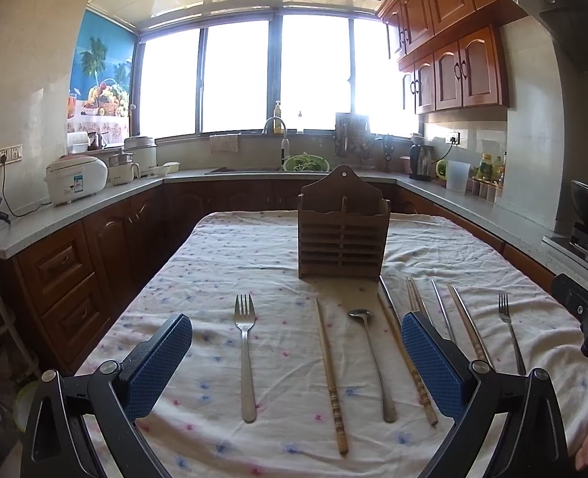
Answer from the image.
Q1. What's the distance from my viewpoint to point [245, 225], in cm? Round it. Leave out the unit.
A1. 69

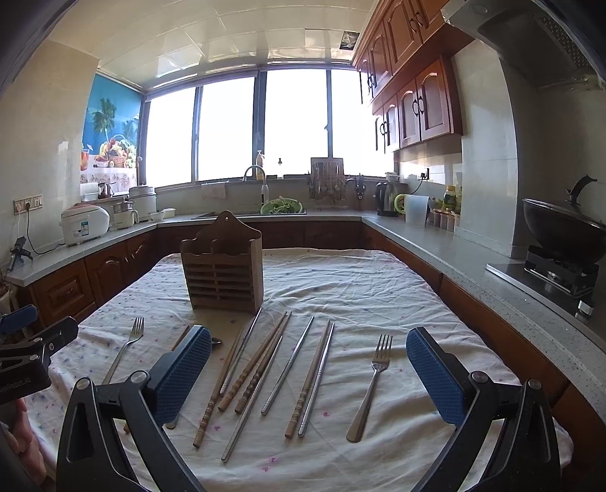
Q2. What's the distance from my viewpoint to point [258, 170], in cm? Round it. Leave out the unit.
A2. 183

